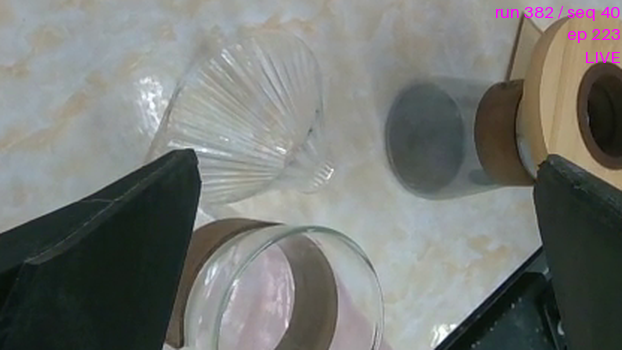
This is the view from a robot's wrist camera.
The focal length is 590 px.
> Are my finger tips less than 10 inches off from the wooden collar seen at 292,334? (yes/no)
yes
